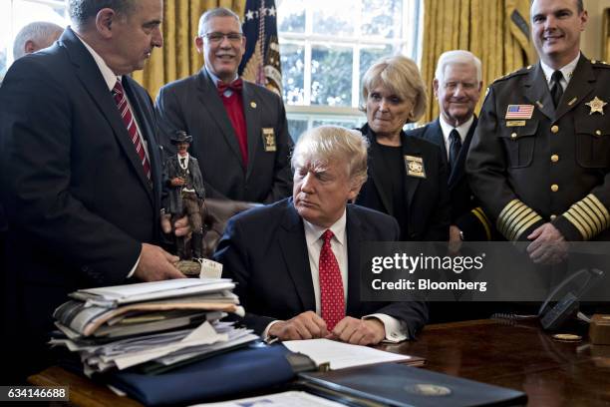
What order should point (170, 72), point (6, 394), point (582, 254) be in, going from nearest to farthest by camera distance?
point (6, 394)
point (582, 254)
point (170, 72)

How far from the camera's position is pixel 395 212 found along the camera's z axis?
361cm

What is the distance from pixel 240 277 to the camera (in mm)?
2602

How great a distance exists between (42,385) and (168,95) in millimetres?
2262

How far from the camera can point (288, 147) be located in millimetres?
4020

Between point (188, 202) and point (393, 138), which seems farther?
point (393, 138)

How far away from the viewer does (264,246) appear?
2.64 meters

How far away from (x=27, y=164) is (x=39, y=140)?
0.08 m

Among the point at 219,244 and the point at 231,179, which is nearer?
the point at 219,244

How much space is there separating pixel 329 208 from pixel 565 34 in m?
1.73

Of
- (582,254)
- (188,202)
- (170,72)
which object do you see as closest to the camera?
(188,202)

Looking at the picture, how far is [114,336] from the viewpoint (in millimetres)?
1762

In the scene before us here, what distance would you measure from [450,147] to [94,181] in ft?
7.42

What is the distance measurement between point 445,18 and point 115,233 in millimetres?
4894

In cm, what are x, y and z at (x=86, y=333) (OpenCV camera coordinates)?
(-47, 28, 172)

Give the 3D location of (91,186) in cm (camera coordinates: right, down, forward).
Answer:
(-64, -5, 239)

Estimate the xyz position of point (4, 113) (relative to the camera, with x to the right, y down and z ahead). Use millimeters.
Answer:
(-847, -254, 2260)

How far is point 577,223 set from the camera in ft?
11.5

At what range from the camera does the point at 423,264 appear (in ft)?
11.5

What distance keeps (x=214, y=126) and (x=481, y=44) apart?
364 cm

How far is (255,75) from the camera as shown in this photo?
5.31m

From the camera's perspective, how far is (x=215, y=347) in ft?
6.03

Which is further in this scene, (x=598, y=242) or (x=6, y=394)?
(x=598, y=242)
